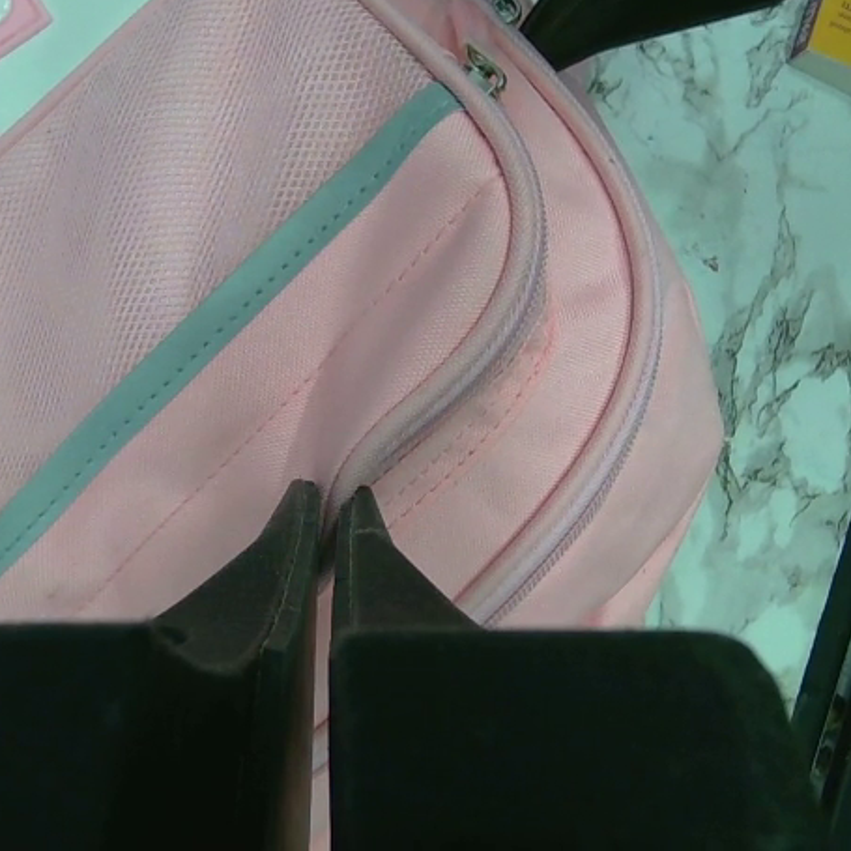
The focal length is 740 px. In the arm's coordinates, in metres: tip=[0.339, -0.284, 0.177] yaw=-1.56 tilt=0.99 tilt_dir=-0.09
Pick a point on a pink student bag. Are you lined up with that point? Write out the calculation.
Pink student bag: at (317, 234)
Spot straight below the gripper: (292, 498)
Error right in the image ≈ -0.003 m
Error up in the image ≈ 0.059 m
Image right, in the arm's axes = (cos(yaw), sin(yaw)) = (cos(-1.56), sin(-1.56)) = (0.011, -1.000)
Image up, in the arm's axes = (-sin(yaw), cos(yaw)) = (1.000, 0.011)
Move = error right × image right + error up × image up = -0.003 × (0.011, -1.000) + 0.059 × (1.000, 0.011) = (0.059, 0.004) m
New position = tip + move = (0.339, -0.284) + (0.059, 0.004) = (0.398, -0.280) m
Length of the move = √(0.059² + 0.004²) = 0.059 m
Lined up (within 0.02 m)? 0.059 ≥ 0.02, so no
